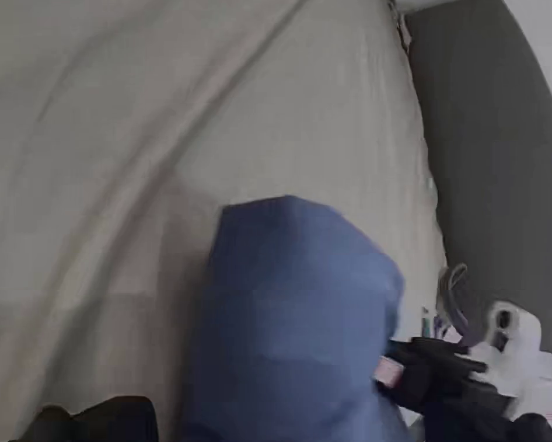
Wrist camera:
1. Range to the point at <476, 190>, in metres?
0.922 metres.
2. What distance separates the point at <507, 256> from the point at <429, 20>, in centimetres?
105.6 centimetres.
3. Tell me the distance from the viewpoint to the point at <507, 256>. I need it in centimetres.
81.5 centimetres.
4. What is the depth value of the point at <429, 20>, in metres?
1.187 metres.
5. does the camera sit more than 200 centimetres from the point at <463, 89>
No.
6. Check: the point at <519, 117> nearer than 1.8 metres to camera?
Yes.
